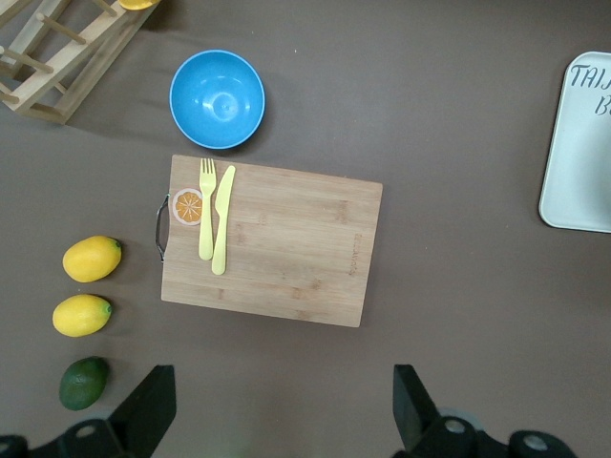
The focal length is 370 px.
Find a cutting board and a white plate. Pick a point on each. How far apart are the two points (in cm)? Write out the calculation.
Cutting board: at (302, 228), depth ~ 57.9 cm
White plate: at (576, 196), depth ~ 58.1 cm
Difference across the image ~ 43.7 cm
Depth difference = 58.1 - 57.9 = 0.2 cm
Distance = sqrt(difference across the image**2 + depth difference**2) = sqrt(43.7**2 + 0.2**2) = 43.7 cm
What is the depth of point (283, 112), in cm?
56.9
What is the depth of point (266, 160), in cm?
57.9
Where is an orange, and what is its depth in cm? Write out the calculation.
Location: (187, 199)
Edge pixels: (187, 188), (187, 224)
Size in the image = 224 - 188 = 36 px
Physical size ~ 5.6 cm
Depth = focal length * physical size / size in the image = 370 * 5.6 / 36 = 57.6 cm
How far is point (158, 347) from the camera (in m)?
0.626
